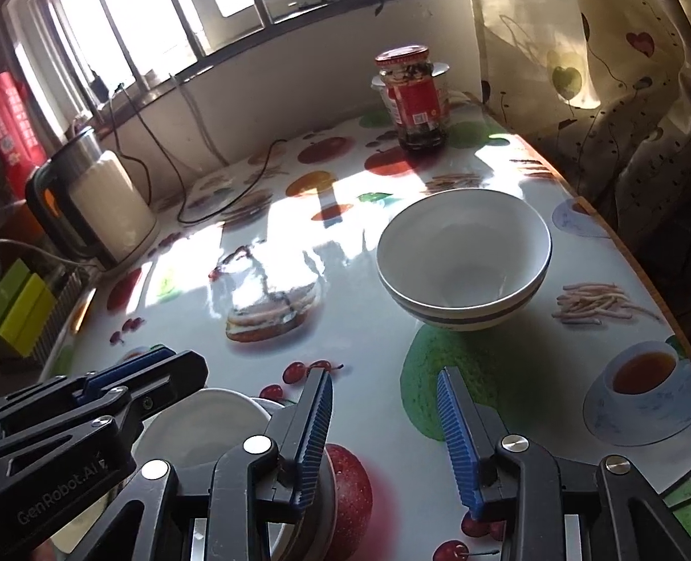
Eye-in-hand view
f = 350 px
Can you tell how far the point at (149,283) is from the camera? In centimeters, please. 44.1 centimeters.
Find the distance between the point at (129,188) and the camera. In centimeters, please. 50.1 centimeters.
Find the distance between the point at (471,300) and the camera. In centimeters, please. 24.5 centimeters.
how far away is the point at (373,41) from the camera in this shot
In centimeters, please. 51.4 centimeters.
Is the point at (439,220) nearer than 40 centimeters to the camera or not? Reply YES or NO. YES.
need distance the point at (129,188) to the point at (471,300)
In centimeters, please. 55.7 centimeters.
